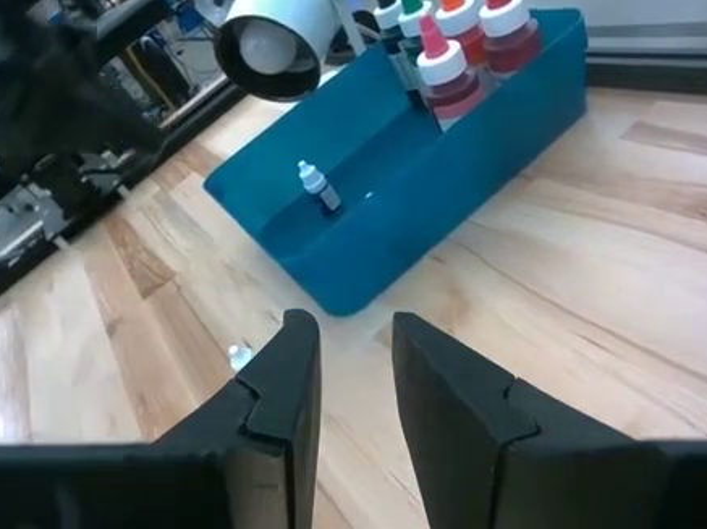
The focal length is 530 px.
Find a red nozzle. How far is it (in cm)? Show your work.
Pixel: (436, 44)
Edge pixels: (421, 18), (440, 56)
Size in the image = √((440 - 421)² + (56 - 18)²) = 42 px
Actual size ≈ 2.4 cm
Distance from the camera = focal length · actual size / size in the image = 530 · 2.4 / 42 = 30.3 cm
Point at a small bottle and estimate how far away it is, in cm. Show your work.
Pixel: (510, 33)
Edge pixels: (481, 22), (530, 13)
Size in the image = √((530 - 481)² + (22 - 13)²) = 50 px
Actual size ≈ 2.9 cm
Distance from the camera = focal length · actual size / size in the image = 530 · 2.9 / 50 = 30.7 cm
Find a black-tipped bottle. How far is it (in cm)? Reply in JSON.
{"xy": [389, 4], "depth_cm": 42.6}
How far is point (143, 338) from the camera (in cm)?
44.5
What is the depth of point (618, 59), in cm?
35.8
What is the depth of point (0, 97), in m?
0.250
